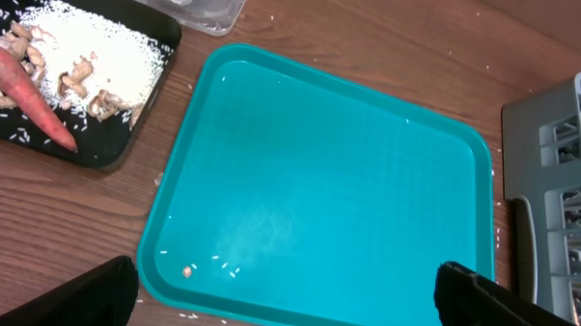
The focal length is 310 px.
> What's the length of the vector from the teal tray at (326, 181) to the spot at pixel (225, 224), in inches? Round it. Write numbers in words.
Five inches
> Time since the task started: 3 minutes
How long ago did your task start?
3 minutes ago
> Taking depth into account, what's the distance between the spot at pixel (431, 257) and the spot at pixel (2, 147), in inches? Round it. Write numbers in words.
Nineteen inches
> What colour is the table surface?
Brown
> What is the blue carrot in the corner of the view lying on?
The carrot is orange-red, not blue; it's in a tray with white grains
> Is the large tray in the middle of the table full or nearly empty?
Nearly empty, just a few bits
